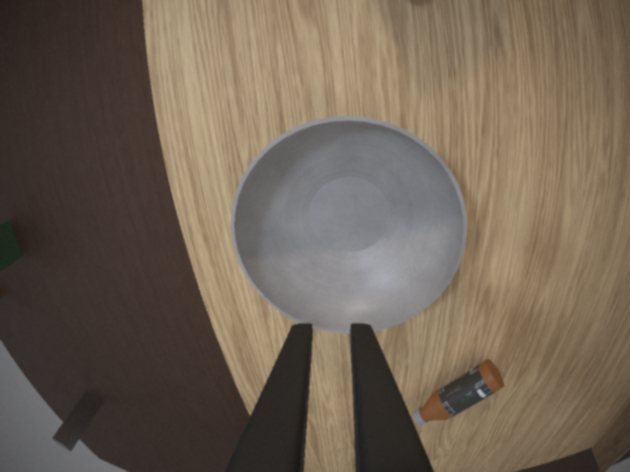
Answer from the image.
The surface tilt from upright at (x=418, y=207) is 59°.
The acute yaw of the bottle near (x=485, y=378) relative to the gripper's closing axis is 48°.
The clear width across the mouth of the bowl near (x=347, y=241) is 21.4 cm.
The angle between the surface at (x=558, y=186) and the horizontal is 0°.
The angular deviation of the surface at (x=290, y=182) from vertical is 59°.
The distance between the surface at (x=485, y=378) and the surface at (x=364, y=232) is 28.4 cm.
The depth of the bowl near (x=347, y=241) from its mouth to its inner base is 6.4 cm.
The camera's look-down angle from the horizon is 64°.
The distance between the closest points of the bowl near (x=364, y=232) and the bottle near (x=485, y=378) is 19.4 cm.
